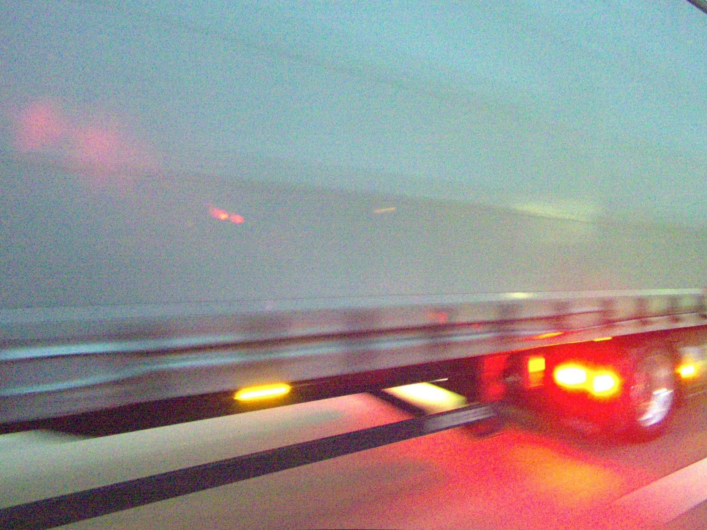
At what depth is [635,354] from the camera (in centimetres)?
404

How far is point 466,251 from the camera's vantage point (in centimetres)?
261

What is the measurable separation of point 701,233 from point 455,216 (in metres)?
3.22

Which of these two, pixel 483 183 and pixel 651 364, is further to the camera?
pixel 651 364

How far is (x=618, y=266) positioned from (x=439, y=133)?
6.49ft

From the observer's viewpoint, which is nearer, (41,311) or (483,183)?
(41,311)

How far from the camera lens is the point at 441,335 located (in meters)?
2.52

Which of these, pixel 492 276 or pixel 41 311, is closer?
pixel 41 311

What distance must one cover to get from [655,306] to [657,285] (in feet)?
0.62

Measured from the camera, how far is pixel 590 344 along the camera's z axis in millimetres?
3646

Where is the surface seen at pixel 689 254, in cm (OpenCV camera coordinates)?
(315, -9, 407)

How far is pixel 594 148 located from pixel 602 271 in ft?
2.96

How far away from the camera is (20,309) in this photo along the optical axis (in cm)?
148

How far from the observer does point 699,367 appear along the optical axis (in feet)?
14.5

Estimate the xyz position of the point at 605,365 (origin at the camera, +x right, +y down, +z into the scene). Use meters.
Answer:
(2.12, 0.81, 3.66)

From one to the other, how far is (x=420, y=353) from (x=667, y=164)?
3.10 meters

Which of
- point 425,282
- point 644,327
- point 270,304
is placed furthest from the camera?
point 644,327

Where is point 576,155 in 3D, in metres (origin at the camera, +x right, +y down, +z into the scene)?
(1.63, -0.77, 3.17)

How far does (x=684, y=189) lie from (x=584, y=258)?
1727 millimetres

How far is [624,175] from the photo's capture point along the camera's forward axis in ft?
11.4

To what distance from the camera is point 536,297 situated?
2.92 meters

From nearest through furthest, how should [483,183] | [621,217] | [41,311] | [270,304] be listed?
[41,311] < [270,304] < [483,183] < [621,217]

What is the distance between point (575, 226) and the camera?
3183 mm
